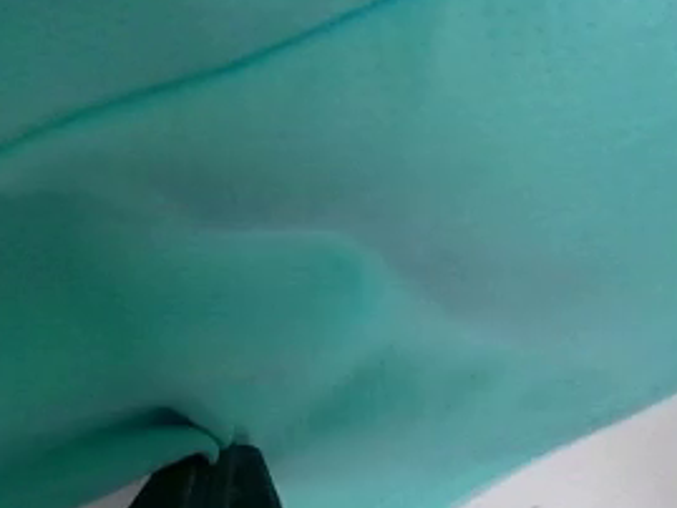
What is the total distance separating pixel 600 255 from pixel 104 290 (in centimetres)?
7.1

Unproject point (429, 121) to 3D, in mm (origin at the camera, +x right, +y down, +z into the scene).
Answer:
(10, -15, 115)

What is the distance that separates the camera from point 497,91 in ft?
0.383

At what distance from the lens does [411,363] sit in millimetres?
149

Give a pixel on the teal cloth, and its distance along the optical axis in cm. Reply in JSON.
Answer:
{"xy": [220, 69], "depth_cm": 10.3}

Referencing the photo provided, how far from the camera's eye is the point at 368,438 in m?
0.158

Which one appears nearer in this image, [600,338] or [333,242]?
[333,242]

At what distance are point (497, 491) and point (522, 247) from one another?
7.7 cm

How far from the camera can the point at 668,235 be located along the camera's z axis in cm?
14.8

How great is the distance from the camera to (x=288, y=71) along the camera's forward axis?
105mm

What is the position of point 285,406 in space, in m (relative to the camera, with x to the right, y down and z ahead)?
(-0.008, 0.022, 0.143)

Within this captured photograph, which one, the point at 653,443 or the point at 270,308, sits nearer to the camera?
the point at 270,308

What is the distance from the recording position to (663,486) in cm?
23.0

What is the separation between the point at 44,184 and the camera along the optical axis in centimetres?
10.4

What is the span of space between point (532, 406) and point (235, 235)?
0.074 meters

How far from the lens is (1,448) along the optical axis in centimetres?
12.3

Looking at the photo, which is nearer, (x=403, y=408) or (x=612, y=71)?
(x=612, y=71)

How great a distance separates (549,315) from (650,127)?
34mm
